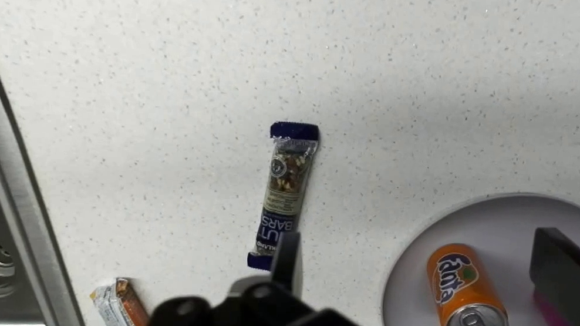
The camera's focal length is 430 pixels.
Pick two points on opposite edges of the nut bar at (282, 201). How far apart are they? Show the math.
True size ≈ 13.7 cm
Edge pixels: (273, 254), (296, 123)
Size in the image = √((296 - 273)² + (254 - 123)²) = 133 px
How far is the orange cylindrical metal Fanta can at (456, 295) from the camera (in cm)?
38.7
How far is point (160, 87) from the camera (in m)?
0.393
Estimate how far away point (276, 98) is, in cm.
39.5
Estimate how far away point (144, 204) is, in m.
0.441
